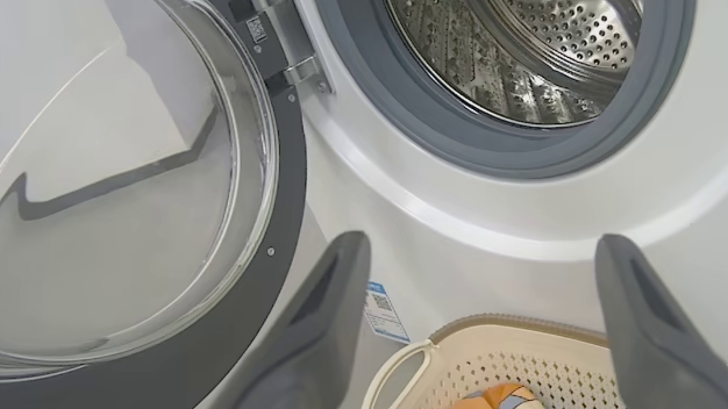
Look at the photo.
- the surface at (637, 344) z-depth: 0.08 meters.
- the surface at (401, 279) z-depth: 0.68 meters.
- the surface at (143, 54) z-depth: 0.52 meters.
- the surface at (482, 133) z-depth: 0.55 meters.
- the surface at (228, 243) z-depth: 0.59 meters.
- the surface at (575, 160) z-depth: 0.45 meters.
